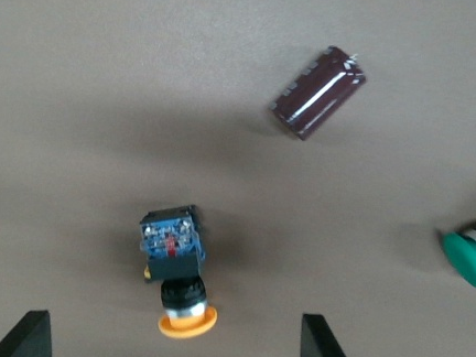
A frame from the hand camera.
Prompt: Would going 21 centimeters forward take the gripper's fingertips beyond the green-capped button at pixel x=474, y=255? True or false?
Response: true

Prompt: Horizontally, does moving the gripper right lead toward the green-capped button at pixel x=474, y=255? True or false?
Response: true

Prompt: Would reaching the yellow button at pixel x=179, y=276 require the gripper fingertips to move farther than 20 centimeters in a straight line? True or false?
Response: false

